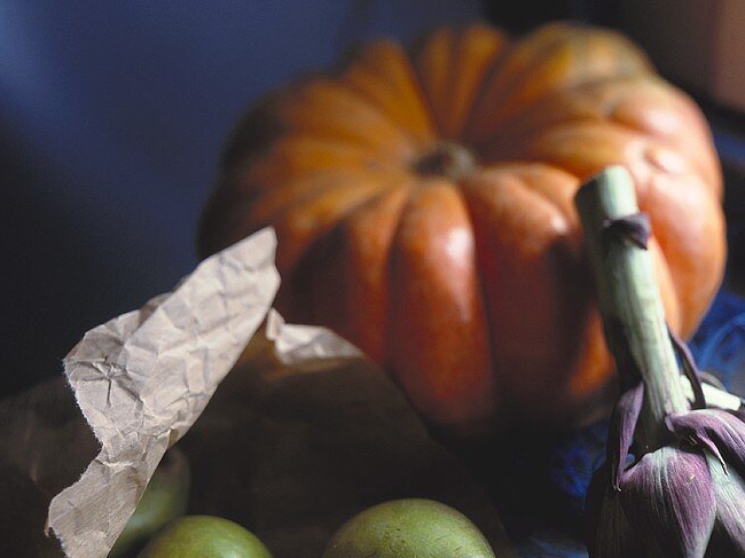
- How far is the orange pumpkin at pixel (472,210) from pixel (106,224)?
(A) 441 mm
(B) 222 mm
(C) 873 mm
- (B) 222 mm
- The orange pumpkin is how far from the camera?
(A) 1193 mm
(B) 716 mm
(C) 3307 mm
(D) 1986 mm
- (B) 716 mm
- Tell me the distance between pixel (416,369) and pixel (290,339).
(A) 54 mm
(B) 99 mm
- (A) 54 mm
- Range to pixel (416,369)?
(A) 458 mm
(B) 711 mm
- (B) 711 mm
- camera to pixel (106,224) distance pls
(A) 835 mm
(B) 498 mm
- (A) 835 mm
